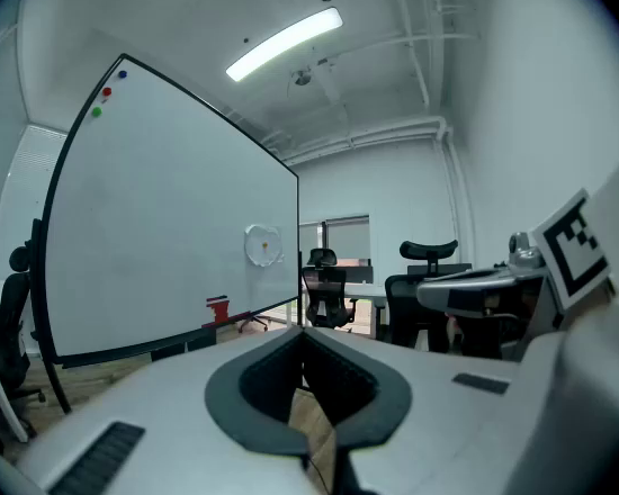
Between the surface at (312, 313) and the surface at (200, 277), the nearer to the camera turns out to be the surface at (200, 277).
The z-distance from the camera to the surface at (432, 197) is 2.00 meters.
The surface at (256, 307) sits 0.77 meters from the camera.
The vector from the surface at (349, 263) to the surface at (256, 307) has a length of 2.05 meters.
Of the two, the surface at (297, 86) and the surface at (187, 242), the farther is the surface at (297, 86).
